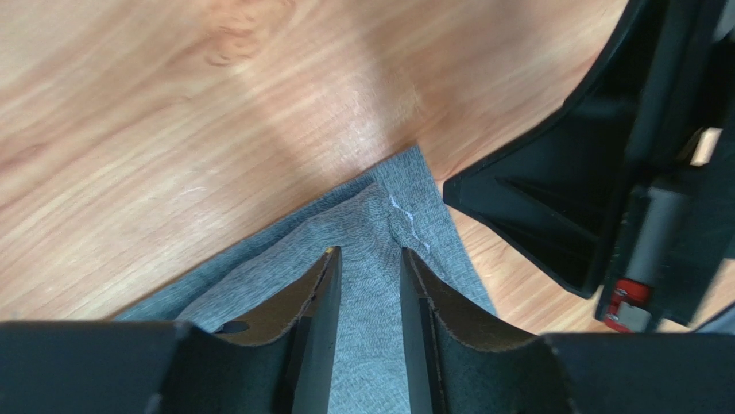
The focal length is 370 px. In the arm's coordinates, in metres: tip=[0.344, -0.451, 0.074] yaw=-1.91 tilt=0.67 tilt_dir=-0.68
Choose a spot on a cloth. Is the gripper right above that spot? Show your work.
Cloth: pixel (381, 214)
Spot straight below the gripper: (347, 223)
Gap right in the picture: about 0.019 m
Gap up in the picture: about 0.003 m
Picture right, in the arm's axes = (cos(yaw), sin(yaw)) = (cos(-1.91), sin(-1.91)) = (-0.333, -0.943)
Picture up, in the arm's axes = (-sin(yaw), cos(yaw)) = (0.943, -0.333)
Move = gap right * picture right + gap up * picture up = 0.019 * (-0.333, -0.943) + 0.003 * (0.943, -0.333) = (-0.003, -0.019) m
Target = tip + move = (0.344, -0.451) + (-0.003, -0.019) = (0.341, -0.470) m
Length of the move = sqrt((-0.003)^2 + (-0.019)^2) = 0.019 m
Lined up (within 0.02 m)? 0.019 < 0.02, so yes
